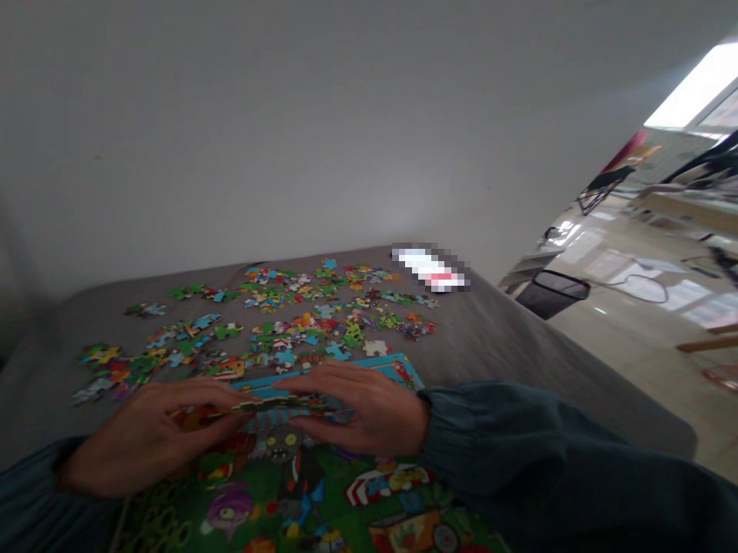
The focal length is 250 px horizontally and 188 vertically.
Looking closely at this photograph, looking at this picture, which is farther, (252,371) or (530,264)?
(530,264)

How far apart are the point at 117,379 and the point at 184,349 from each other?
72 millimetres

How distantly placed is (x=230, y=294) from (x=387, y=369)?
0.909 ft

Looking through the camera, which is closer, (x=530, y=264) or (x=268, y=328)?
(x=268, y=328)

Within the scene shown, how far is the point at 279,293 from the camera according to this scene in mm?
399

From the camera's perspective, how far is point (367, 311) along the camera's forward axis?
0.389 m

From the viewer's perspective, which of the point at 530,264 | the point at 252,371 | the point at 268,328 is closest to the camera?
the point at 252,371

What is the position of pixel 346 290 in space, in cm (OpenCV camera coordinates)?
(-4.0, 3.3, 42.4)

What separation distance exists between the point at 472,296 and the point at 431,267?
114 millimetres

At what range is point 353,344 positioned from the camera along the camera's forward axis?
0.337m

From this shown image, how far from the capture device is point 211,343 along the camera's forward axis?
29.9cm

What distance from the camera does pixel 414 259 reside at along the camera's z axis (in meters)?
0.538

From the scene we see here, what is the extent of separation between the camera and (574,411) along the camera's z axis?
27.1cm

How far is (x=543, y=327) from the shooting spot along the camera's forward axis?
1.354ft

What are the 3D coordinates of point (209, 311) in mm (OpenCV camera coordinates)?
(-236, 68, 338)

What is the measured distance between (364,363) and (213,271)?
0.341 metres

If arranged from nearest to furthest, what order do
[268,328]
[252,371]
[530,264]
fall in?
1. [252,371]
2. [268,328]
3. [530,264]

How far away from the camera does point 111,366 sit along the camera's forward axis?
10.11 inches

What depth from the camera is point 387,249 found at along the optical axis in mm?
563

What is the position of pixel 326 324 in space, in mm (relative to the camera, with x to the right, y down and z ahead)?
(-64, 95, 358)

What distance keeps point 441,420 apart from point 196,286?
40.4 centimetres

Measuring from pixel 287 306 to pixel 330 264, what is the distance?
154mm
